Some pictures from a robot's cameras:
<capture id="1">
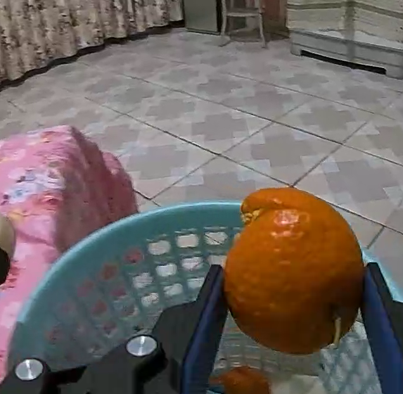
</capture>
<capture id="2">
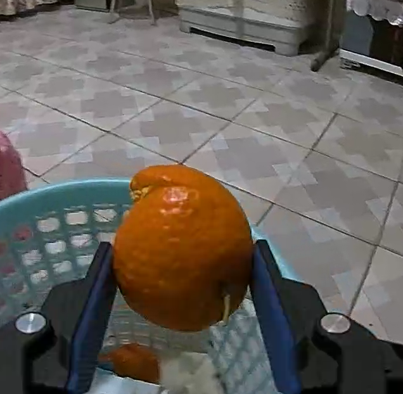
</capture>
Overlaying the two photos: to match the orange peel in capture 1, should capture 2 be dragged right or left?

right

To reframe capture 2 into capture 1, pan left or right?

left

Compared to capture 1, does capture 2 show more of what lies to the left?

no

